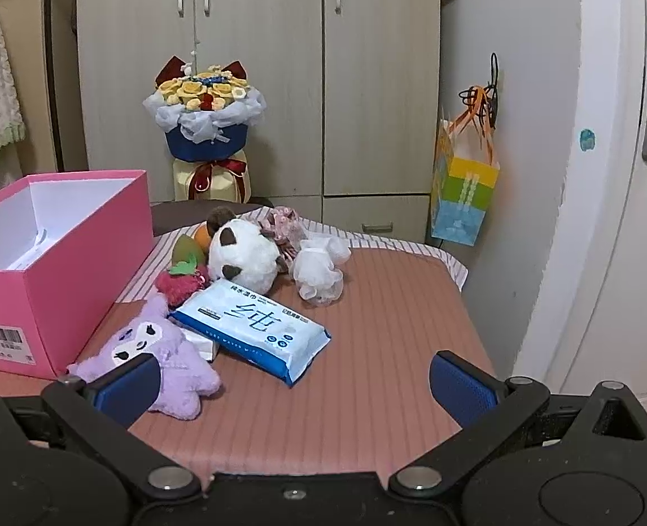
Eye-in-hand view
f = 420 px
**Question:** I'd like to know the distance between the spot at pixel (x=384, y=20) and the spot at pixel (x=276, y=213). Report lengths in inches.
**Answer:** I'd say 34.2 inches.

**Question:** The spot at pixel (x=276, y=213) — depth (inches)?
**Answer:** Estimated at 19.2 inches.

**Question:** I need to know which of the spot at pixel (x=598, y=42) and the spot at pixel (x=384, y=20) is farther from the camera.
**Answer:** Looks like the spot at pixel (x=384, y=20).

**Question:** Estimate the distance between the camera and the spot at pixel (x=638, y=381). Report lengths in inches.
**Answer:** About 31.5 inches.

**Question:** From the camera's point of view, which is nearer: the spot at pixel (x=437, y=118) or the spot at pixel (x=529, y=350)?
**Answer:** Should be the spot at pixel (x=529, y=350).

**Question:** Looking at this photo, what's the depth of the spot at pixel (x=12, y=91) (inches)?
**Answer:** Depth: 37.1 inches.

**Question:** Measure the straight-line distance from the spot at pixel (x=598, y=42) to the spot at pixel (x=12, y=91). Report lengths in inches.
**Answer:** About 57.8 inches.

